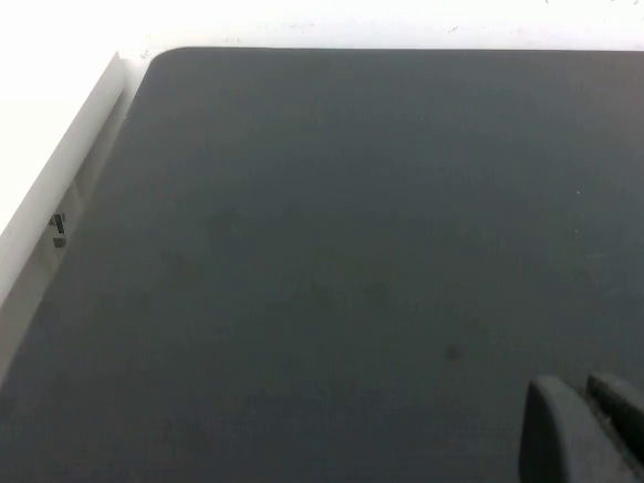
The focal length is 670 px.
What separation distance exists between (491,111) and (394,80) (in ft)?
0.274

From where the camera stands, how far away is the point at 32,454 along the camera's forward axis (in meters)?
0.277

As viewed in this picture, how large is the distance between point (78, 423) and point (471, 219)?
0.238m

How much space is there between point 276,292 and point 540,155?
0.691 ft

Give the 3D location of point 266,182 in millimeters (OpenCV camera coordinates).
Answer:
(-35, -37, 422)

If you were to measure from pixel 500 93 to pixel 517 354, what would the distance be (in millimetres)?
259

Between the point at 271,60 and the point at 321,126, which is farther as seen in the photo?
the point at 271,60

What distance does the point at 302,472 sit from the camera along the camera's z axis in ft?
0.883

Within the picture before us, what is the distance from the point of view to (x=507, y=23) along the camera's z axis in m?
0.574

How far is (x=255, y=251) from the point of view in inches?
14.66

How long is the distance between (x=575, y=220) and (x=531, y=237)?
0.032m

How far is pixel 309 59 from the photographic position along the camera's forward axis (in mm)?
559

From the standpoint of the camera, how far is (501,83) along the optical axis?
523 millimetres

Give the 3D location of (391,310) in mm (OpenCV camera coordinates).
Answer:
(35, 35, 337)

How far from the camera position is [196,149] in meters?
0.452

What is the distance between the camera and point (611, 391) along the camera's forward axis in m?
0.103

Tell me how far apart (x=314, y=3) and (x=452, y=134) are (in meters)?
0.183

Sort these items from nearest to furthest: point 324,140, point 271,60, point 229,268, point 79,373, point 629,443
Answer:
point 629,443 → point 79,373 → point 229,268 → point 324,140 → point 271,60

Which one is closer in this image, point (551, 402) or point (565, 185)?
point (551, 402)

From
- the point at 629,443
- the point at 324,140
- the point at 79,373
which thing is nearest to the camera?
the point at 629,443

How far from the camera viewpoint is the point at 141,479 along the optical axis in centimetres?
26.8

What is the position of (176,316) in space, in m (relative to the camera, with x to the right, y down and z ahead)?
(-0.073, 0.038, 0.335)
